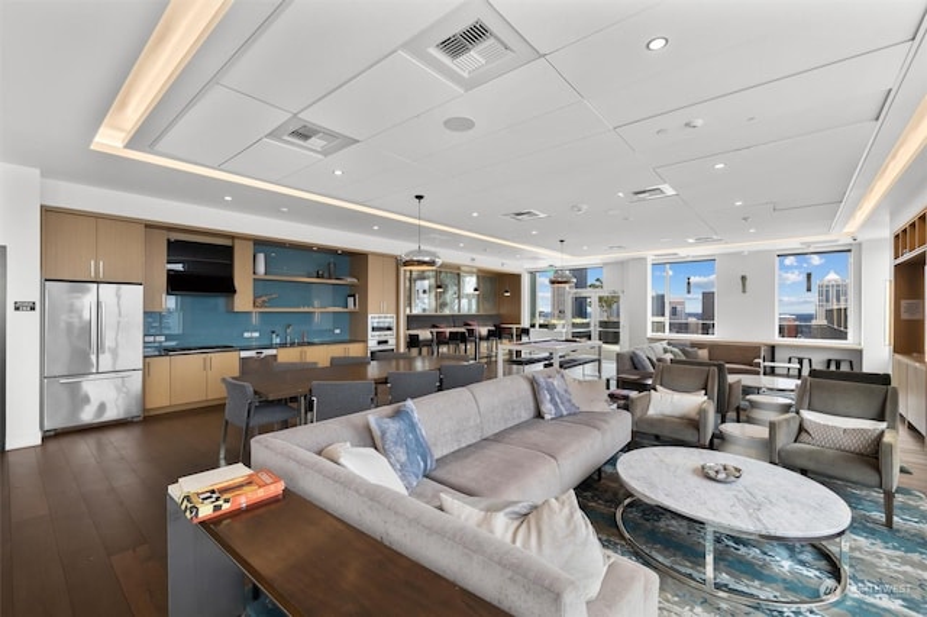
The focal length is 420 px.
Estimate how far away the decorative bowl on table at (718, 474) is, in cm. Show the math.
Edge pixels: (700, 472), (742, 473)
True span ≈ 26.0 cm
Span in pixels = √((742 − 700)² + (473 − 472)²) = 42 px
Distance = focal length × true span / span in pixels = 420 × 26.0 / 42 = 260.0 cm
